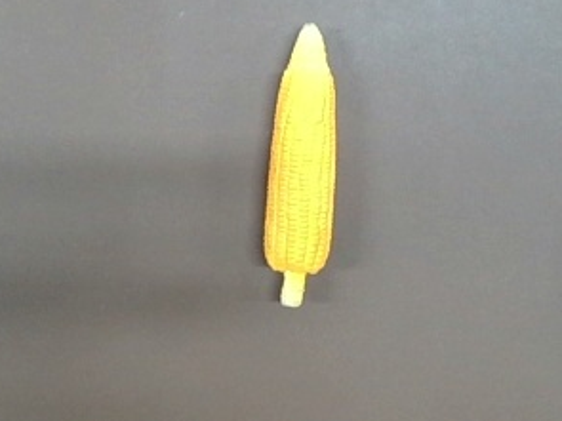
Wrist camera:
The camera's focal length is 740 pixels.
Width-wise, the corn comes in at 4.7 cm.
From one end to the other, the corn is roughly 21.0 cm.
